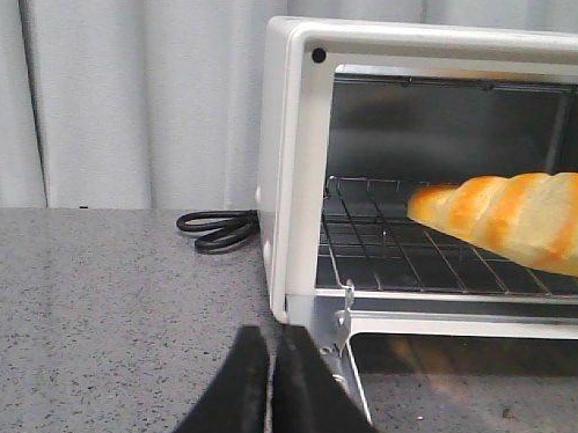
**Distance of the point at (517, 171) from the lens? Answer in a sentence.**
That's 0.579 metres.

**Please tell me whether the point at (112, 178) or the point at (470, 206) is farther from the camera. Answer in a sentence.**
The point at (112, 178) is further away.

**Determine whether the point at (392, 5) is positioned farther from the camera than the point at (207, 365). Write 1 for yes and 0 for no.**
1

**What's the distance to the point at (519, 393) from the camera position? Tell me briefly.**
Depth: 0.351 metres.

